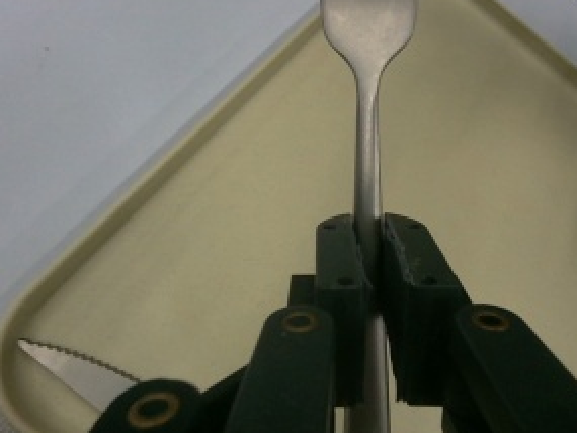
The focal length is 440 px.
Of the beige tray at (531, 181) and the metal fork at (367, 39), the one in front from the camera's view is the metal fork.
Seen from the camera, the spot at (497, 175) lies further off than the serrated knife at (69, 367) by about 10.7 cm.
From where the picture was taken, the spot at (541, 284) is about 25.0 cm away.
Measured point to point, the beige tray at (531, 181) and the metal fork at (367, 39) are 23.9 cm apart.
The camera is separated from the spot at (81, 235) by 17.7 cm.
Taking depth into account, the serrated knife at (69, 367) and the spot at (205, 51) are 16.8 cm apart.
